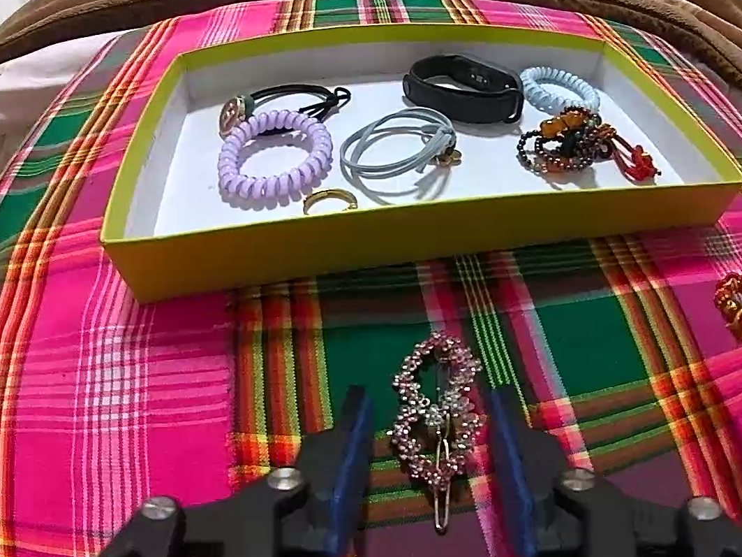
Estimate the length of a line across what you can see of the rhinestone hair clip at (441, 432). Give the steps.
Real size ~ 2.5 cm
Endpoints: (390, 427), (476, 436)
Size in the image = sqrt((476 - 390)**2 + (436 - 427)**2) = 86 px
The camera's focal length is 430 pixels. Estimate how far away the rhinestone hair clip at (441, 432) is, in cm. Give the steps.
Distance from the camera = focal length * real size / size in the image = 430 * 2.5 / 86 = 12.5 cm
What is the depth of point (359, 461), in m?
0.092
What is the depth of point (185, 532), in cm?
6.2
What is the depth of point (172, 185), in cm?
16.8
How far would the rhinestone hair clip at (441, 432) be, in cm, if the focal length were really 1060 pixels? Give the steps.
Distance from the camera = focal length * real size / size in the image = 1060 * 2.5 / 86 = 30.8 cm
